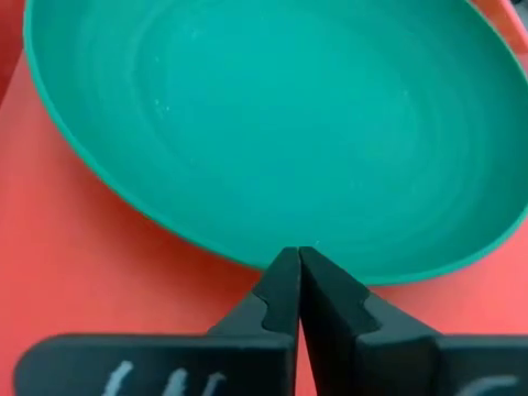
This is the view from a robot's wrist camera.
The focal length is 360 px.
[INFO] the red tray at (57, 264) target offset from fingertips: Left: 9 cm, down: 1 cm, forward: 2 cm
